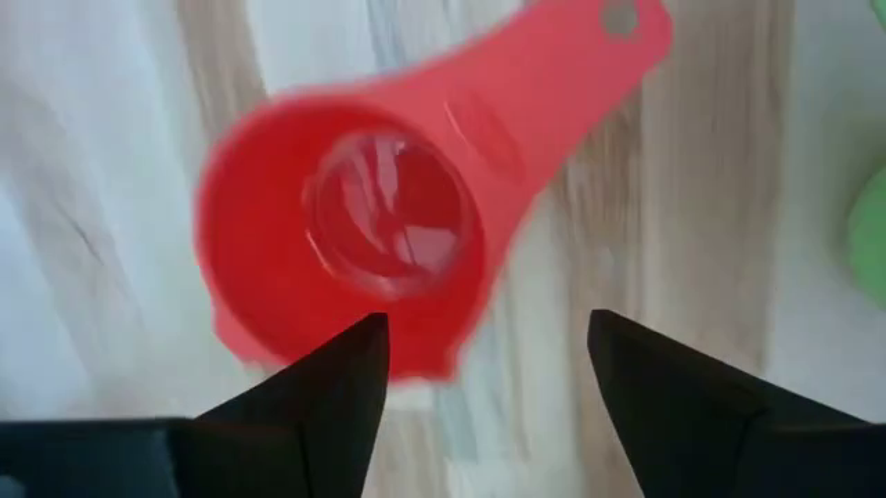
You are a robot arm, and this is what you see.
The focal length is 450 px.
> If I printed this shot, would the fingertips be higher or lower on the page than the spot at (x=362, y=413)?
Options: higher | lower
higher
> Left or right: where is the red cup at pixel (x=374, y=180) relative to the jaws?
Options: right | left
left
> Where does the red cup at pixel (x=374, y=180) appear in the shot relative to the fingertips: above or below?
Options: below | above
above
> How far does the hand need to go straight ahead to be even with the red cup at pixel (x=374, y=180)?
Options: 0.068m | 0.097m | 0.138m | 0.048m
0.068m
